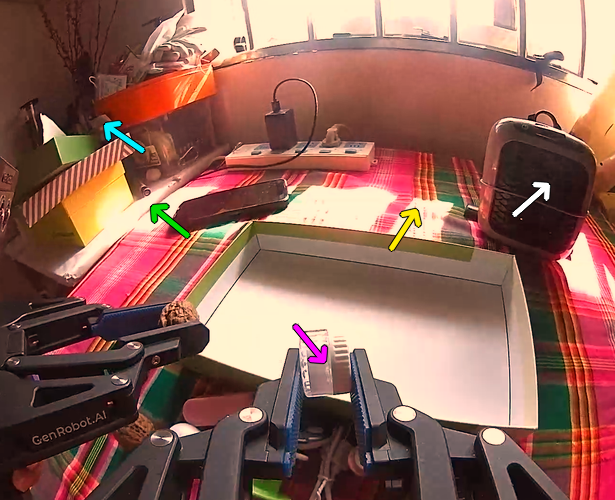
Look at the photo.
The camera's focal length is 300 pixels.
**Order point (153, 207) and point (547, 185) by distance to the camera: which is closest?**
It looks like point (547, 185) is nearer.

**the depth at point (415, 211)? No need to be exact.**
Roughly 13 inches from the viewpoint.

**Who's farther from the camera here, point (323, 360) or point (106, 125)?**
Point (106, 125) lies farther out.

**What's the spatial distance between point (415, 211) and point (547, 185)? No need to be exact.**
It comes to 6 inches.

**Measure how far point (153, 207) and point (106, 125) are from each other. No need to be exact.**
Best guess: 11 inches.

